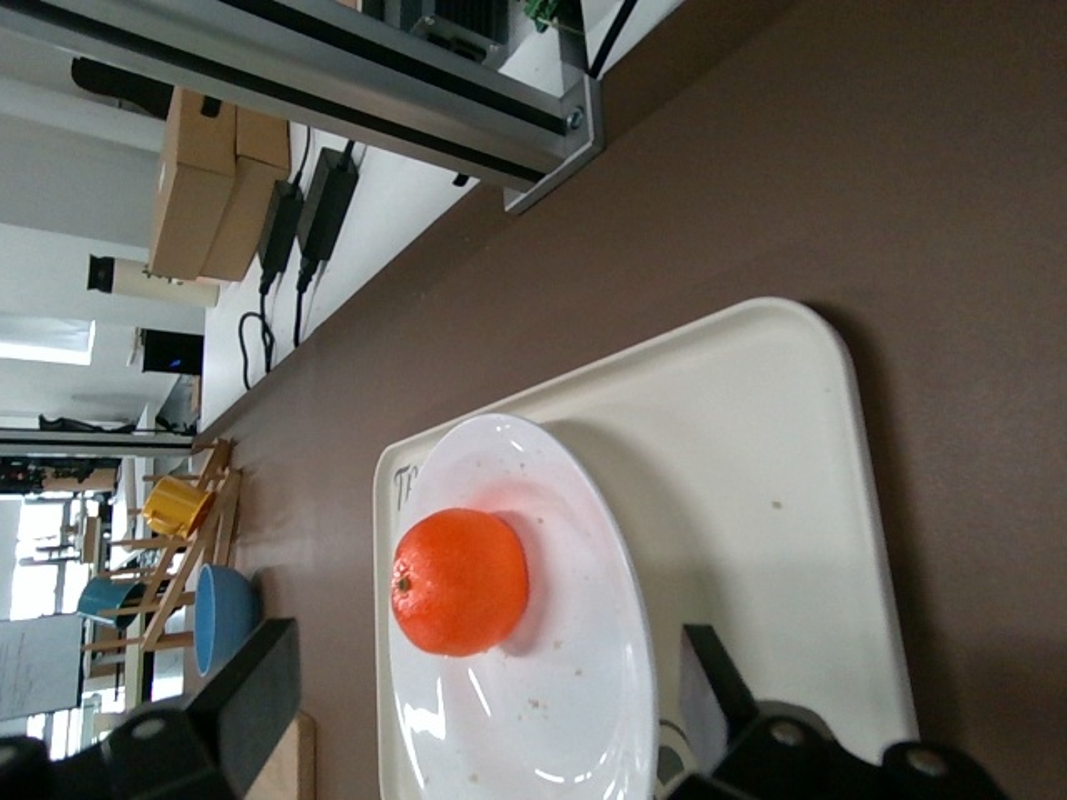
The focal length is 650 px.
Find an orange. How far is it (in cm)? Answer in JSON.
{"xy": [460, 582], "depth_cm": 29.5}
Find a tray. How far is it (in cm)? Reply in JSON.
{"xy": [717, 434], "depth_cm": 24.7}
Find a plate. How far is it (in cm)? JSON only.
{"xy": [546, 715], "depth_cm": 32.0}
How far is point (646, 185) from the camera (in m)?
0.289
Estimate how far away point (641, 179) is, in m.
0.292
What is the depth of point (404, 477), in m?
0.466
